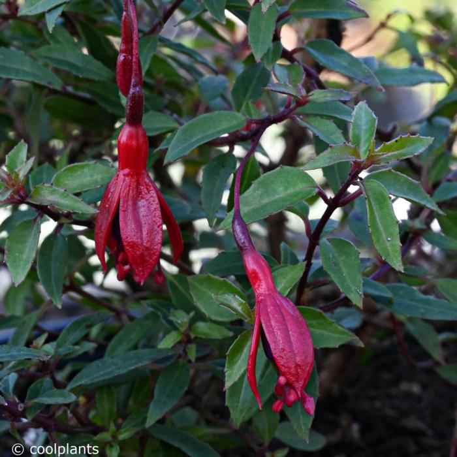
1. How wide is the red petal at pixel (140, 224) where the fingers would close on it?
The real width of the red petal at pixel (140, 224) is roughly 0.009 m.
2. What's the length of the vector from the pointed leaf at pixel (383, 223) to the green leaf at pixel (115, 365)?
distance from the pointed leaf at pixel (383, 223) to the green leaf at pixel (115, 365) is roughly 0.092 m
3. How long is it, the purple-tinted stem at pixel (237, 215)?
The true length of the purple-tinted stem at pixel (237, 215), not its pixel size, is 0.030 m.
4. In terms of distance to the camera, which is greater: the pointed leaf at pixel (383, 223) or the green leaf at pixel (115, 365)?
Between the pointed leaf at pixel (383, 223) and the green leaf at pixel (115, 365), the one lying at greater depth is the green leaf.
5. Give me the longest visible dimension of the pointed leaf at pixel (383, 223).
The longest measurement of the pointed leaf at pixel (383, 223) is around 0.022 m.
